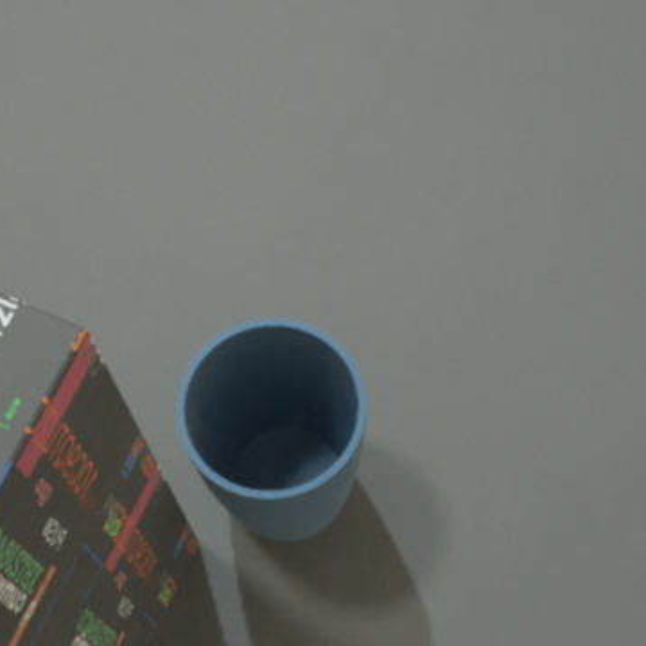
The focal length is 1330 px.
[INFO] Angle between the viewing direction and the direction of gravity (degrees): 22
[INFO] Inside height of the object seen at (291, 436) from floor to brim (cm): 9
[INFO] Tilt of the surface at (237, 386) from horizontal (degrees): 86
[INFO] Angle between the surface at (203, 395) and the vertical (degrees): 2
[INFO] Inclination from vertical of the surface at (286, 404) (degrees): 7
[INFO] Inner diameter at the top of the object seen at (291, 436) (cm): 6
